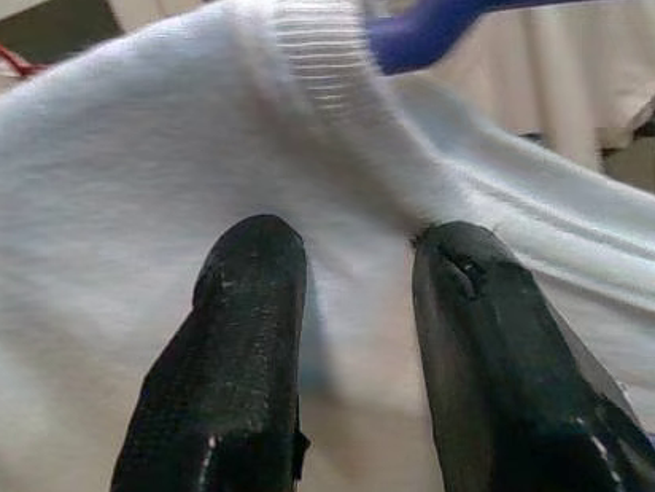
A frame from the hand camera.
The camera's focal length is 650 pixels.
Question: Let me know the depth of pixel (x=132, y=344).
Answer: The depth is 0.114 meters.

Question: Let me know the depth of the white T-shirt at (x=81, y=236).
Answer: The depth is 0.106 meters.

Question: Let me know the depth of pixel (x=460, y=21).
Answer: The depth is 0.075 meters.

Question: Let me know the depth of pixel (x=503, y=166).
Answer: The depth is 0.112 meters.

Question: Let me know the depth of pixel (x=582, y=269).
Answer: The depth is 0.112 meters.

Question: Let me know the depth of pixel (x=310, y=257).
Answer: The depth is 0.106 meters.

